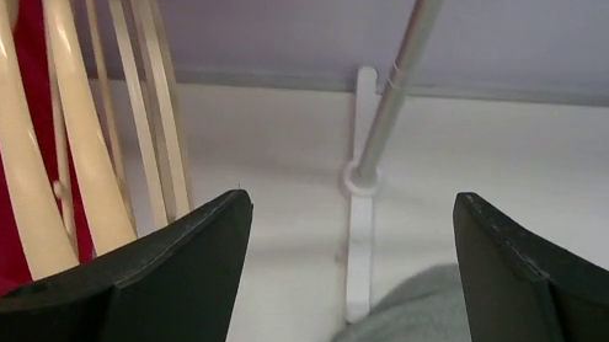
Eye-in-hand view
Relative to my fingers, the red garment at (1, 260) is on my left.
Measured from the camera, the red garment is 15.5 inches away.
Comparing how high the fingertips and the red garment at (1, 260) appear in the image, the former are higher.
